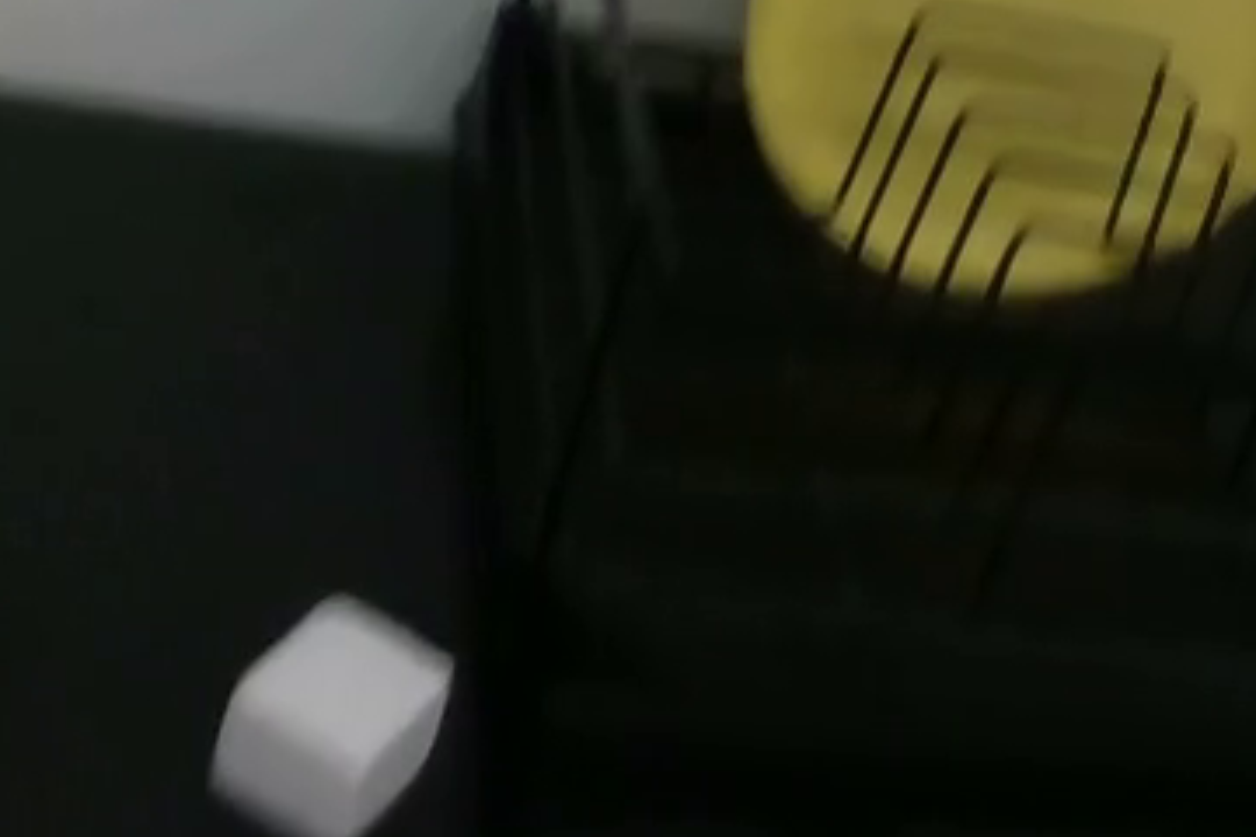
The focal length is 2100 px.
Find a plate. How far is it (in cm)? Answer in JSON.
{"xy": [1051, 5], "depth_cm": 65.6}
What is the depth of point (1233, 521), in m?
0.622
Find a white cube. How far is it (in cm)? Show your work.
Location: (329, 727)
Opposite edges: (248, 673), (415, 776)
Span in the image = sqrt((415 - 248)^2 + (776 - 673)^2) = 196 px
Physical span: about 4.4 cm
Depth = focal length * physical span / span in the image = 2100 * 4.4 / 196 = 47.1 cm
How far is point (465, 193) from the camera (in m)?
0.669
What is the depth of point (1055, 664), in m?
0.532
